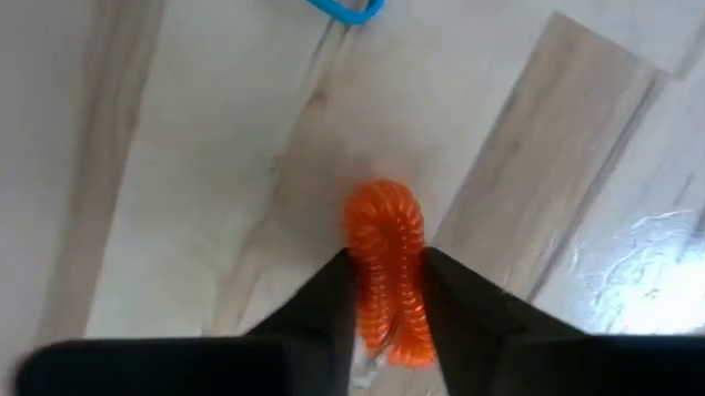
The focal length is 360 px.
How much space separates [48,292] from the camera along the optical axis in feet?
0.316

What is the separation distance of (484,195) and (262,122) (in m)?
0.060

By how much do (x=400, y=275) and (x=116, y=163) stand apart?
0.075 m

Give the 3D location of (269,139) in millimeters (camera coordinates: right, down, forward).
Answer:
(-20, -14, 87)

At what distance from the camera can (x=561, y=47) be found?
8.4cm

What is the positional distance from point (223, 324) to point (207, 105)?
61 mm

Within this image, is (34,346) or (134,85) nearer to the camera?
(134,85)

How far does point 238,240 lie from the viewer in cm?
9.5

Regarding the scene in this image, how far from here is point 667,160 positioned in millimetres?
96

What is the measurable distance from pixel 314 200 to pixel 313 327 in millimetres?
39

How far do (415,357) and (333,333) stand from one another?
0.053m

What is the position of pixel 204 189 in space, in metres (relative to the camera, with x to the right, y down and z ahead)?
(-0.037, -0.002, 0.090)

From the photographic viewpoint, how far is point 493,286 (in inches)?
3.04

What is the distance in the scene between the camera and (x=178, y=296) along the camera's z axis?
0.099m

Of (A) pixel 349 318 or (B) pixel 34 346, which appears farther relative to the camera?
(B) pixel 34 346

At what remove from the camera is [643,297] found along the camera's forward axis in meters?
0.112

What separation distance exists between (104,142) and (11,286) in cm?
4.9

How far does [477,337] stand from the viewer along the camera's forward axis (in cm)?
6.6

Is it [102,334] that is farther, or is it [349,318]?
[102,334]

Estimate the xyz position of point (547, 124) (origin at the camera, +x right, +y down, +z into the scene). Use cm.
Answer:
(5.0, -1.9, 9.0)

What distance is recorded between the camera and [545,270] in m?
0.105
